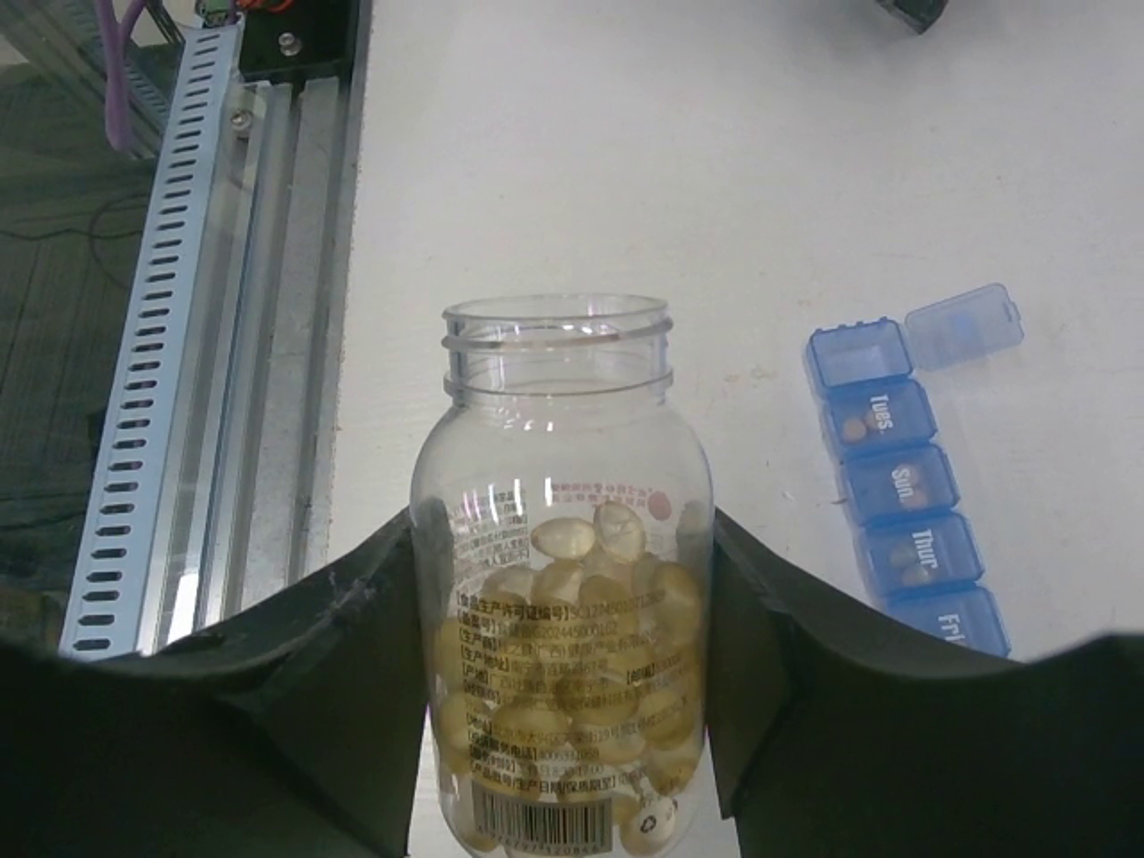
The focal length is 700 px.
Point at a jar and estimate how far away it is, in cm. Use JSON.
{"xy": [562, 504], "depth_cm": 9.8}
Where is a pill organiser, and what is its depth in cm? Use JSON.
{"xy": [919, 558], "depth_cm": 26.2}
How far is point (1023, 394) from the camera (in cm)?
29.8
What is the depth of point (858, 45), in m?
0.372
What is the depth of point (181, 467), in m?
0.340
